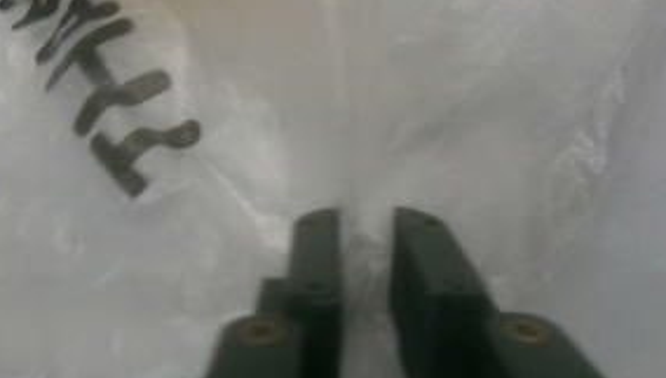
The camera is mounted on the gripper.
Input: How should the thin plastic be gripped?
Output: Gently, without tearing it
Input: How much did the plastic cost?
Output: The photo can't tell me what the plastic cost.
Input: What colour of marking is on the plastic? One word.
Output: Black
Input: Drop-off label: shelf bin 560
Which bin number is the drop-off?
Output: Bin 560
Input: please estimate depth for the surface at (409,322)
Roughly is fine.
Output: Around 83 millimetres
